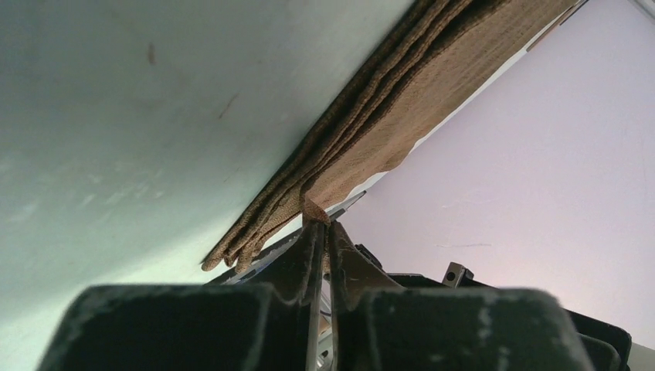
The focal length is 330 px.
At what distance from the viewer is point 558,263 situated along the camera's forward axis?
30.53 inches

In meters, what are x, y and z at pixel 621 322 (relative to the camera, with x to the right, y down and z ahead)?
(0.662, 0.307, 0.746)

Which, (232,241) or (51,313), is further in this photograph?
(232,241)

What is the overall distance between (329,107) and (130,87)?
2.36 inches

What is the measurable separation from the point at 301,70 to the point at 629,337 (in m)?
0.181

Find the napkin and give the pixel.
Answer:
[402,101]

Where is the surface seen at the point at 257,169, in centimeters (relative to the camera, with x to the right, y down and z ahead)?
(-2.0, -0.5, 9.4)

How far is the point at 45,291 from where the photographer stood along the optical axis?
65 millimetres

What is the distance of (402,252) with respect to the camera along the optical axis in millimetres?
891

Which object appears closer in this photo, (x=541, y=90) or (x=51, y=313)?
(x=51, y=313)

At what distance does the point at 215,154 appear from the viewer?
67mm

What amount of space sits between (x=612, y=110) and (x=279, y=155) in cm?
90.2

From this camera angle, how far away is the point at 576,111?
0.739m

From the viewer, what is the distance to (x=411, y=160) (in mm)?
862

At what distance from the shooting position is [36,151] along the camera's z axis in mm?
35

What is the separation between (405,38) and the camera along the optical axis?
7.7 centimetres

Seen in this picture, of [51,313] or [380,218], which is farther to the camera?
[380,218]

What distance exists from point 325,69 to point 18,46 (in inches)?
2.02
